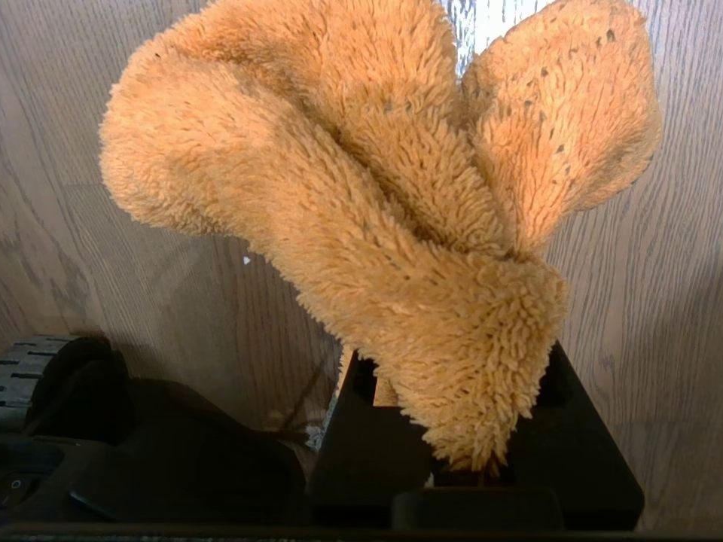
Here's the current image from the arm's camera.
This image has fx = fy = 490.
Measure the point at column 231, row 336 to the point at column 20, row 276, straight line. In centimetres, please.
Approximately 21.2 centimetres.
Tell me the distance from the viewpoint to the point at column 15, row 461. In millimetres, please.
364 millimetres or so.
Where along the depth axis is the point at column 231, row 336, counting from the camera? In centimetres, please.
Close to 51.4 centimetres.
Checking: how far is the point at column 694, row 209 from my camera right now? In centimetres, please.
About 43.2 centimetres.
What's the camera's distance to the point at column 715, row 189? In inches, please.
Around 16.7 inches.
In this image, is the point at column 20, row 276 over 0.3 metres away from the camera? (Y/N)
Y
